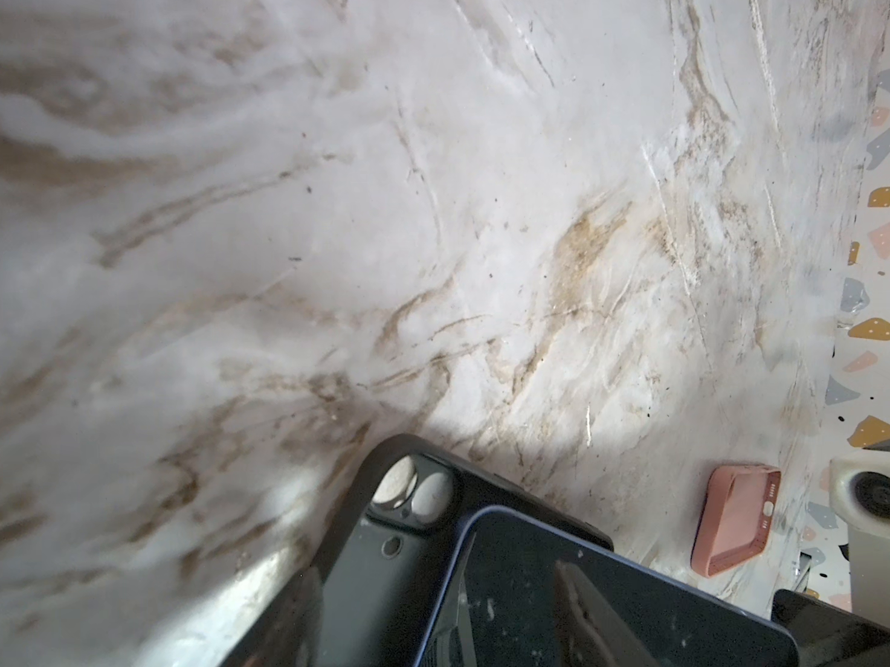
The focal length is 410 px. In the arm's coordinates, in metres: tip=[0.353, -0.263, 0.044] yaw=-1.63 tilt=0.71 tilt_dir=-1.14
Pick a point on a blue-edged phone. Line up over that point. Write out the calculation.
Blue-edged phone: at (518, 597)
Where the gripper would land: (373, 537)
Offset right in the image ≈ 0.039 m
Offset up in the image ≈ -0.024 m
Image right, in the arm's axes = (cos(yaw), sin(yaw)) = (cos(-1.63), sin(-1.63)) = (-0.059, -0.998)
Image up, in the arm's axes = (-sin(yaw), cos(yaw)) = (0.998, -0.059)
Move = offset right * image right + offset up * image up = 0.039 * (-0.059, -0.998) + (-0.024) * (0.998, -0.059) = (-0.026, -0.038) m
Target = tip + move = (0.353, -0.263) + (-0.026, -0.038) = (0.327, -0.301) m
Distance to move = sqrt((-0.026)^2 + (-0.038)^2) = 0.046 m
Already lined up (within 0.02 m)? 0.046 >= 0.02, so no
